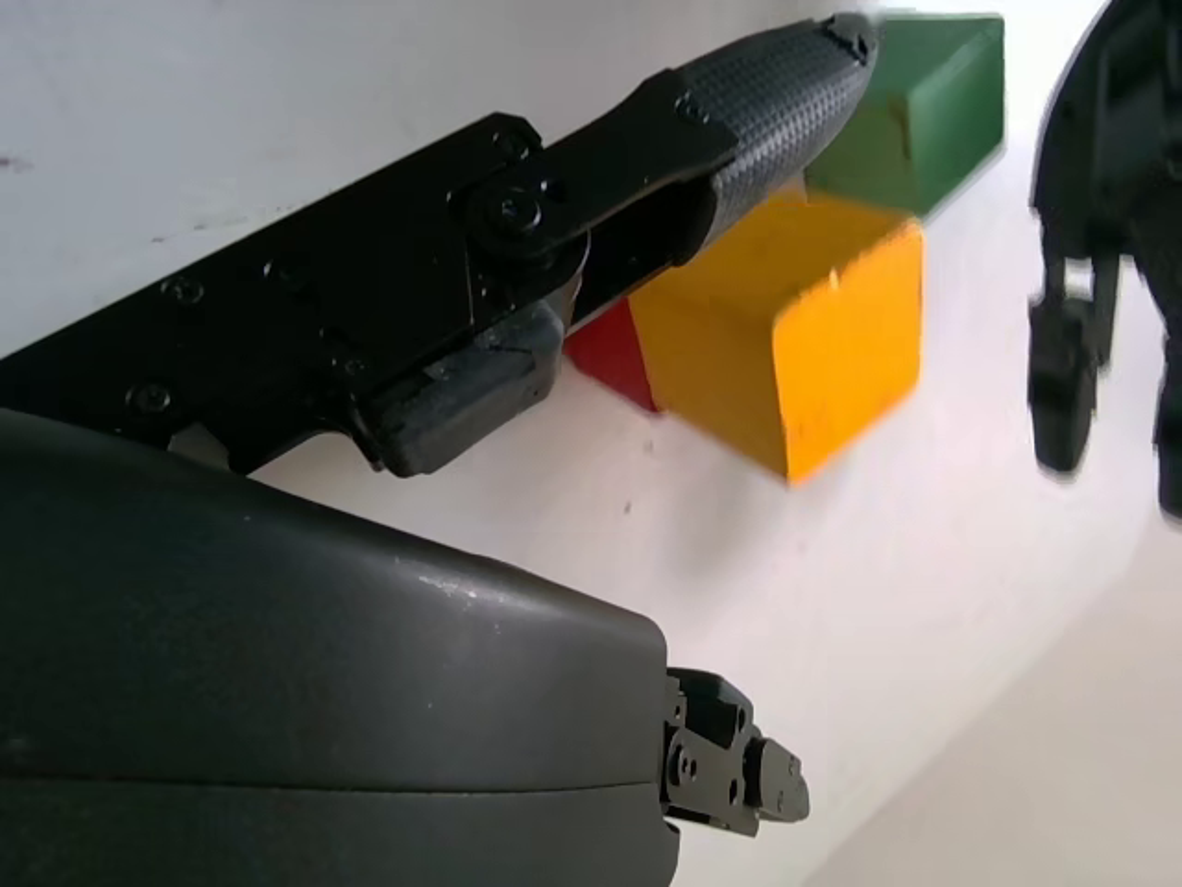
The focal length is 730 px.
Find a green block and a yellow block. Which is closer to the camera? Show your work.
Green block: pixel (926, 124), depth ~ 21.0 cm
Yellow block: pixel (782, 340), depth ~ 13.6 cm
Compare the depths: 13.6 < 21.0
Closer to the camera: yellow block
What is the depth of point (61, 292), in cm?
14.6
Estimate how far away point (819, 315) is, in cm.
13.8
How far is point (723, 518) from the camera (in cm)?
30.9
